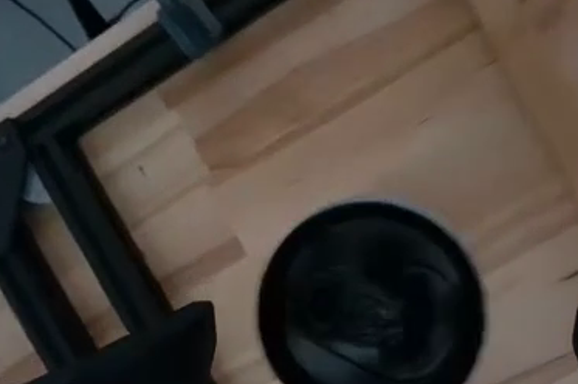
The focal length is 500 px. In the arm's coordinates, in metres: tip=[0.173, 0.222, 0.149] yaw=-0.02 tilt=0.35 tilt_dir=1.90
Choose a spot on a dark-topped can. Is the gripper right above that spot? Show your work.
Dark-topped can: pixel (372, 315)
Where the gripper would land: (404, 321)
Offset right in the picture ≈ -0.008 m
Offset up in the picture ≈ 0.001 m
Picture right, in the arm's axes = (cos(yaw), sin(yaw)) = (cos(-0.02), sin(-0.02)) = (1.000, -0.020)
Picture up, in the arm's axes = (-sin(yaw), cos(yaw)) = (0.020, 1.000)
Move = offset right × picture right + offset up × picture up = -0.008 × (1.000, -0.020) + 0.001 × (0.020, 1.000) = (-0.008, 0.001) m
New position = tip + move = (0.173, 0.222) + (-0.008, 0.001) = (0.165, 0.223) m
Length of the move = √((-0.008)² + 0.001²) = 0.008 m
Lined up (within 0.02 m)? 0.008 < 0.02, so yes
